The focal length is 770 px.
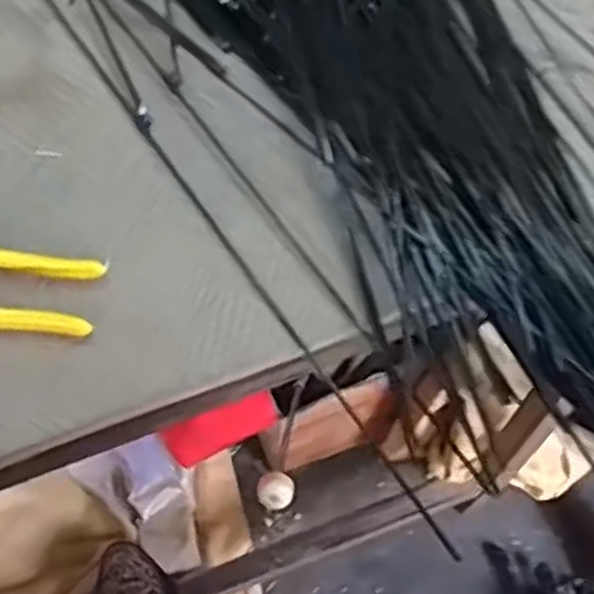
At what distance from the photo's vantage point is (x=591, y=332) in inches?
15.62

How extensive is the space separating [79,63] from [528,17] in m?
0.287

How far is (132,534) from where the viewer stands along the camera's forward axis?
101.3 centimetres

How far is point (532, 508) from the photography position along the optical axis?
1173 millimetres

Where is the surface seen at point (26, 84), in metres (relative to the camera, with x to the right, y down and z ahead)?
(-0.174, -0.133, 0.505)

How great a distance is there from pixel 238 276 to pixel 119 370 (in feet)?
0.282

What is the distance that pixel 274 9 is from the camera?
1.668ft

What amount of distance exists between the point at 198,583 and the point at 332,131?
2.346ft

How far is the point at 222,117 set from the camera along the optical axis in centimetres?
48.4

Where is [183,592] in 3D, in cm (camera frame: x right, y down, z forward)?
(-15.0, 39.1, 96.6)

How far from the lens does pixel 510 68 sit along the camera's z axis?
51.2 centimetres

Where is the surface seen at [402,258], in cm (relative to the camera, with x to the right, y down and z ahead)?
(5.5, -1.8, 42.8)

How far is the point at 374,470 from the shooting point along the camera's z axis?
1163mm

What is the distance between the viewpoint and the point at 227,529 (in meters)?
1.148

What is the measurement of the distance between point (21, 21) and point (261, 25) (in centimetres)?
16.3

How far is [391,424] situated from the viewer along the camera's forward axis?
1134 millimetres

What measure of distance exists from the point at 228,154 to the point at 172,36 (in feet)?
0.316

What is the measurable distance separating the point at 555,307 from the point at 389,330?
8.2 centimetres
